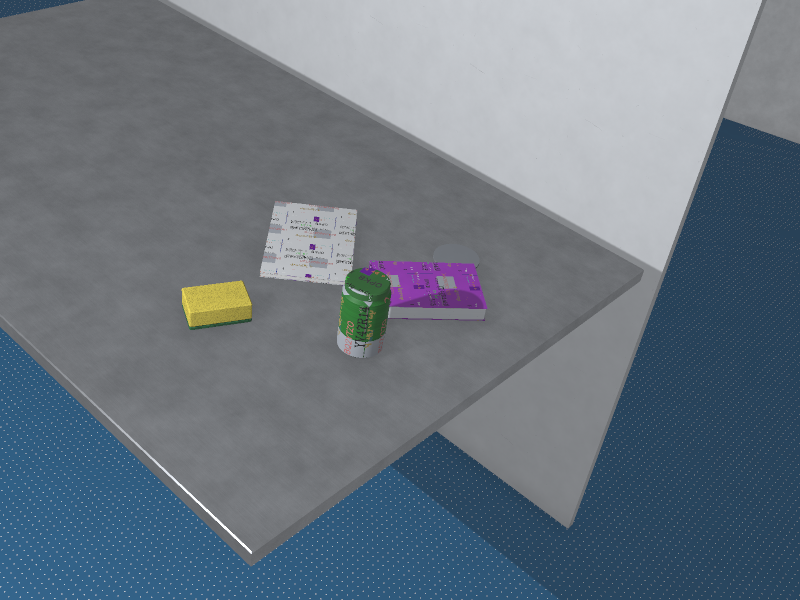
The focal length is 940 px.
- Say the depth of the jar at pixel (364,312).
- 4.6 feet
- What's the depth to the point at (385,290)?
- 4.6 feet
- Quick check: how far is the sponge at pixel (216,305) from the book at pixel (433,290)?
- 1.2 feet
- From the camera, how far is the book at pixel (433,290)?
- 5.2 feet
